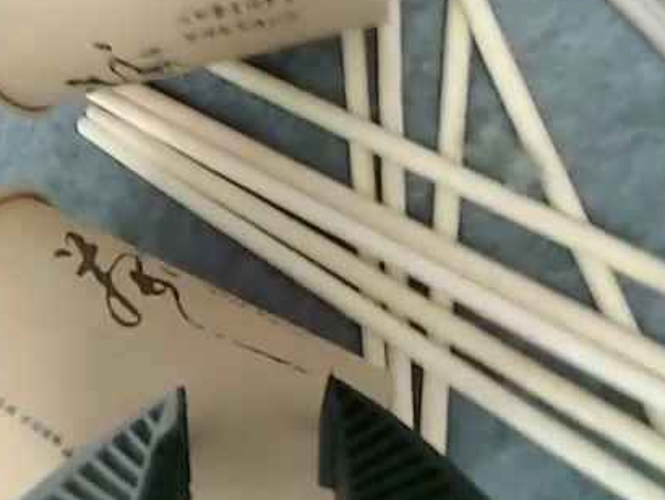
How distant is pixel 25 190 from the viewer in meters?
0.157

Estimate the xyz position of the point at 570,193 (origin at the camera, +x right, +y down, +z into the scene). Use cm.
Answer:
(4.9, -1.2, 16.0)

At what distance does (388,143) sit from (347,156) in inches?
0.45

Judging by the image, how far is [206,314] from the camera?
15.1 centimetres

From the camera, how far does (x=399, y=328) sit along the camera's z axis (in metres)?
0.165

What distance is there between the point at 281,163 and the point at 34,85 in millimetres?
56

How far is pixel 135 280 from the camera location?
0.148m

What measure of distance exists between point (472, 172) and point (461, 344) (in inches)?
1.48

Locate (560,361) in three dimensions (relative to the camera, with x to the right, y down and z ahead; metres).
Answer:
(0.049, 0.024, 0.161)

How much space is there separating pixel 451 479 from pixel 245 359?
6.0cm

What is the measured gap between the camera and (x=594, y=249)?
15.8 centimetres

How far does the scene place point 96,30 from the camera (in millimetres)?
137

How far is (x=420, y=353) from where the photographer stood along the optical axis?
0.164 meters

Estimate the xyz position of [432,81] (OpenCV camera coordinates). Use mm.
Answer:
(22, -37, 169)

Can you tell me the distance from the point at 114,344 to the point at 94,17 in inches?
2.42

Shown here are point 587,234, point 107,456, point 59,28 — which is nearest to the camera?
point 107,456

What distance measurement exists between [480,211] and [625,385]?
0.046 metres

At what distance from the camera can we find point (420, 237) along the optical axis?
0.165 metres

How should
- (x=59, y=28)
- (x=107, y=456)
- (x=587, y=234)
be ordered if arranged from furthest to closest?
(x=587, y=234) → (x=59, y=28) → (x=107, y=456)

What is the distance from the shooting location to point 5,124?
190 mm

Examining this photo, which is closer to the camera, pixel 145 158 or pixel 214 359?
pixel 214 359

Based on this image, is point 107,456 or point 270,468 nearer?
point 107,456

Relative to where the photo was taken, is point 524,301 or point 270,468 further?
point 524,301
